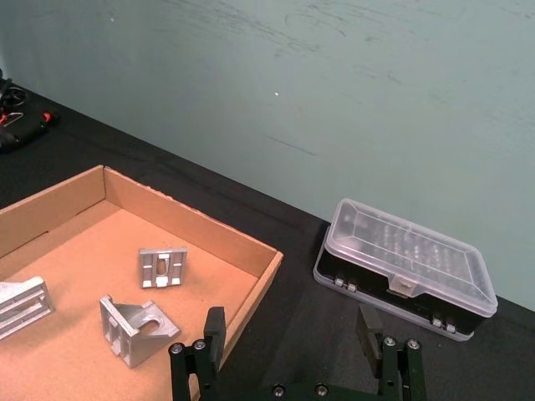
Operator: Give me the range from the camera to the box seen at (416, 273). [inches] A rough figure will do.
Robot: 12 in.
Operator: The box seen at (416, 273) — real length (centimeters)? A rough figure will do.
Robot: 16 cm.
